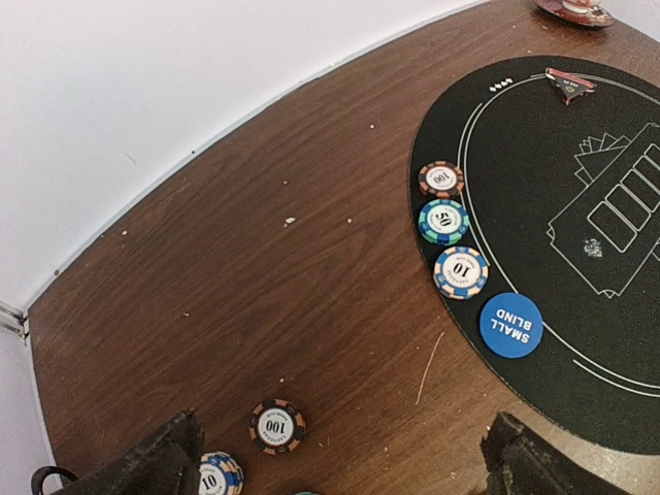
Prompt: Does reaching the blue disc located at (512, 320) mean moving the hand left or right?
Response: right

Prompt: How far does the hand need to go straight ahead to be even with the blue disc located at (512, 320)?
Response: 0.126 metres

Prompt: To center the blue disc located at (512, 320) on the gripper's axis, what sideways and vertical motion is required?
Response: 0.121 metres to the right; 0.047 metres down

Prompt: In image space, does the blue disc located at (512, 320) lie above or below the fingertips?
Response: above

